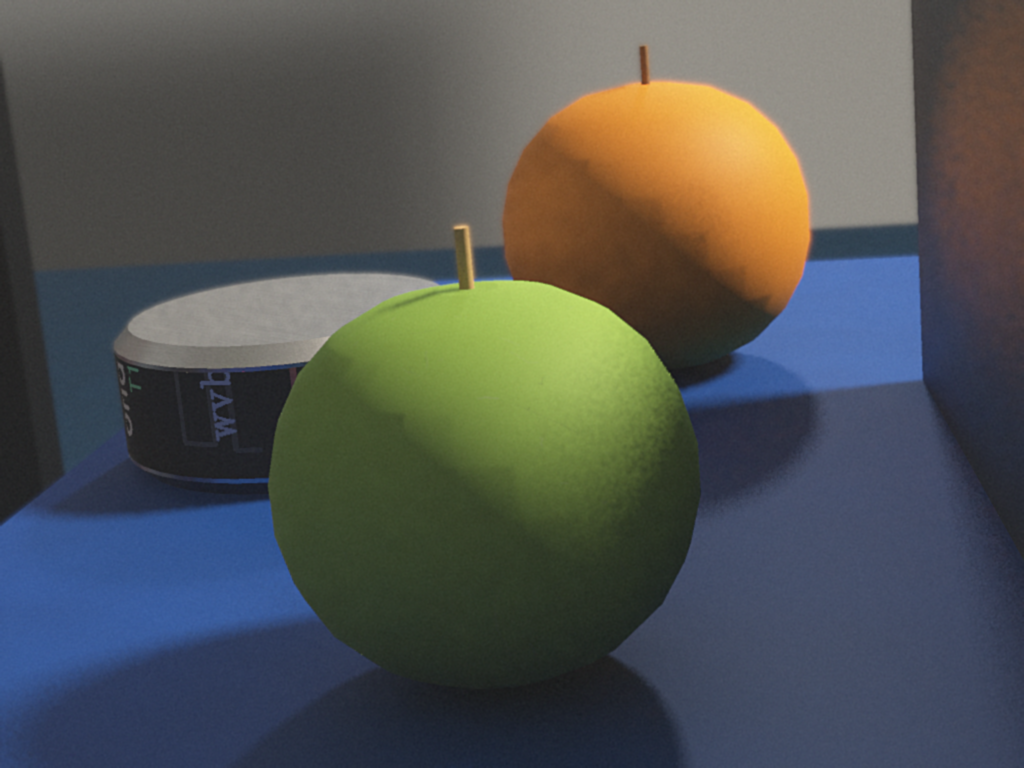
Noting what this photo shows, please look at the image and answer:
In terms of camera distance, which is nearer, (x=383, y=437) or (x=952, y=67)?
(x=383, y=437)

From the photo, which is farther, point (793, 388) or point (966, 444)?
point (793, 388)

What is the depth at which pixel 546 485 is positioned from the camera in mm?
282

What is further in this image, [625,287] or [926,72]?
[625,287]

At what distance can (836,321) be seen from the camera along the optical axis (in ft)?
1.79

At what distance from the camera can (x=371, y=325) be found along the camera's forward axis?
30.2 centimetres

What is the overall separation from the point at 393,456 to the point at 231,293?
8.18 inches

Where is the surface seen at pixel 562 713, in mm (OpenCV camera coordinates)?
(8, 53, 303)

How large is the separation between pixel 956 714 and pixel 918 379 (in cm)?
19.7

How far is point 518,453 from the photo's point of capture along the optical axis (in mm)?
281

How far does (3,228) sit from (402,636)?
1.45 meters

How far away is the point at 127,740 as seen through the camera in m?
0.31

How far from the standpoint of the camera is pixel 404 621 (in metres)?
0.29

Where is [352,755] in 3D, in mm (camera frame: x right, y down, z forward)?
(-25, 58, 295)

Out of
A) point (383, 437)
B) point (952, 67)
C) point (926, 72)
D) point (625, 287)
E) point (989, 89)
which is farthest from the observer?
point (625, 287)

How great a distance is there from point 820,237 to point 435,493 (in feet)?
14.52

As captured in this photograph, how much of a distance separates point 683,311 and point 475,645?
0.653 ft

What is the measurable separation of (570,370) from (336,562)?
0.153 feet

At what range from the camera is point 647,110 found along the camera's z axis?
0.48 meters

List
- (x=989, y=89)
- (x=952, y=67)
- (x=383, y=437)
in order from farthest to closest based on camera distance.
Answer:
(x=952, y=67) → (x=989, y=89) → (x=383, y=437)

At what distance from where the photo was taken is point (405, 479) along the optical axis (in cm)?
28.2

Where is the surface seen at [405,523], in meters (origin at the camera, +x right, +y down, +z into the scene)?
(-0.016, 0.021, 0.282)

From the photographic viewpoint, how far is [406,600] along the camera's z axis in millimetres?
287
